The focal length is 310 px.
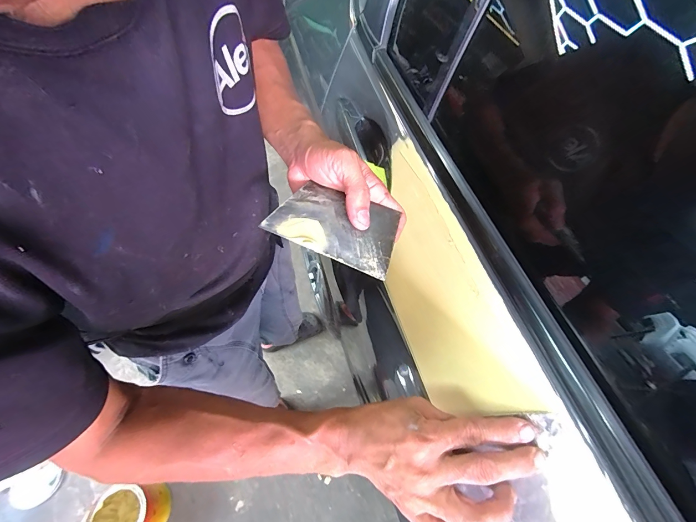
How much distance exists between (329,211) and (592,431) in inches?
11.18

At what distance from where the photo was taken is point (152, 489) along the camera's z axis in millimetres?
924

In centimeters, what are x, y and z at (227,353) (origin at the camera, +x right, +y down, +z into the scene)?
(-21.1, 16.3, 54.8)

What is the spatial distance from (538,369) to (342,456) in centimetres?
19.4

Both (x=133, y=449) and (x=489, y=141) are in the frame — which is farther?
(x=489, y=141)

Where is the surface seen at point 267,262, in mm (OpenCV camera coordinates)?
(-127, 2, 496)

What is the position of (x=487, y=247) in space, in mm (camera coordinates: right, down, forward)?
(145, -14, 326)

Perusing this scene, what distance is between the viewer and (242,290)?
1.578 feet

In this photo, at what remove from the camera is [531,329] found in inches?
11.26

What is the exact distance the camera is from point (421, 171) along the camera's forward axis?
403mm

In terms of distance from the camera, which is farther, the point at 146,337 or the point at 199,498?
the point at 199,498

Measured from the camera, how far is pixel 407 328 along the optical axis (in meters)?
0.41

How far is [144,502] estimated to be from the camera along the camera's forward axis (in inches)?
34.96

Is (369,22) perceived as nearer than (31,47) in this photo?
No

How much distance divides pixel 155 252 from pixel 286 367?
3.565ft

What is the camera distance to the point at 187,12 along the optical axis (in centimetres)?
20.5

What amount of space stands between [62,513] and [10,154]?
140.0 cm

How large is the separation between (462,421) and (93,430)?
30.2cm

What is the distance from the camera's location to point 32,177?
0.552ft

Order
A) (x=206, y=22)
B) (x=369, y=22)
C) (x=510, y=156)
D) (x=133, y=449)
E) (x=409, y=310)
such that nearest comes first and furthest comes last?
(x=206, y=22)
(x=133, y=449)
(x=409, y=310)
(x=510, y=156)
(x=369, y=22)

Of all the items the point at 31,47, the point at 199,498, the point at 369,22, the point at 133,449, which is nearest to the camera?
the point at 31,47

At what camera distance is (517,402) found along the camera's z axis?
0.942 feet

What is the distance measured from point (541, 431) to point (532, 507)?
6.3cm
